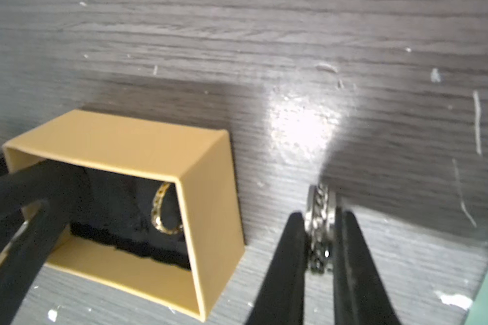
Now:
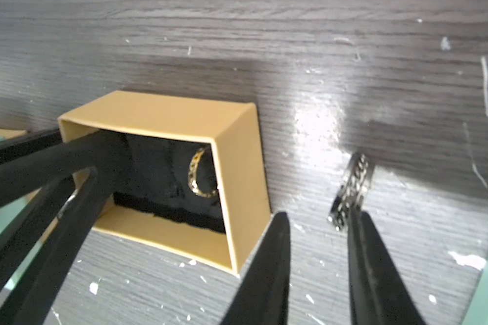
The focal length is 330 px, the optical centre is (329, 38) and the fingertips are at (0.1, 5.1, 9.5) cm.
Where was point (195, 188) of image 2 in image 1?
[159, 225]
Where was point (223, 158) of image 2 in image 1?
[188, 197]
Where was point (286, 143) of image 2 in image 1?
[261, 173]
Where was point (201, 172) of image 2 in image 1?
[167, 206]
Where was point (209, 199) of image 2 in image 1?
[175, 235]
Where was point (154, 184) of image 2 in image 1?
[115, 215]
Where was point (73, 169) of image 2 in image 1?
[21, 203]
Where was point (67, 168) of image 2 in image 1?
[13, 203]
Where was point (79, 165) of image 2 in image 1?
[27, 199]
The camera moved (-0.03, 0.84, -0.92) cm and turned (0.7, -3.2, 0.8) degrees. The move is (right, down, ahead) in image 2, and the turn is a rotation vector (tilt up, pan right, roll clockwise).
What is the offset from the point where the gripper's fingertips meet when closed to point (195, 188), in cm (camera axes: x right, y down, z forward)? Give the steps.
Same point in image 1: (159, 225)
Lens distortion: small
With the camera's turn undone = (159, 225) rotated by (-0.7, 3.2, -0.8) degrees = (183, 228)
Parallax in y = 228 - 188 = 40 px
Pixels from centre = 228 - 38 = 190 px
Depth = (focal length * move down - pixels from centre * move ahead) / parallax = (330 * 0.84 - 190 * (-0.92)) / 40 = (277.2 - (-174.8)) / 40 = 452 / 40 = 11.3 cm
Right of the camera: about -4.6 cm
Down from the camera: about 4.8 cm
Offset = (right, down, depth) - fingertips = (-4.6, 4.8, 11.3) - (0.1, 5.1, 9.5) = (-4.7, -0.3, 1.8) cm
Would the fingertips close on that exact spot? no
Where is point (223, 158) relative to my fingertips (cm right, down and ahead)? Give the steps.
Same point in image 1: (188, 197)
Lens distortion: small
With the camera's turn undone = (188, 197) rotated by (-0.7, 3.2, -0.8) degrees = (211, 200)
Parallax in y = 200 - 158 = 42 px
Pixels from centre = 200 - 38 = 162 px
Depth = (focal length * move down - pixels from centre * move ahead) / parallax = (330 * 0.84 - 162 * (-0.92)) / 42 = (277.2 - (-149.04)) / 42 = 426.24 / 42 = 10.1 cm
Right of the camera: about -3.2 cm
Down from the camera: about 3.4 cm
Offset = (right, down, depth) - fingertips = (-3.2, 3.4, 10.1) - (0.1, 5.1, 9.5) = (-3.3, -1.7, 0.6) cm
Would the fingertips close on that exact spot? maybe
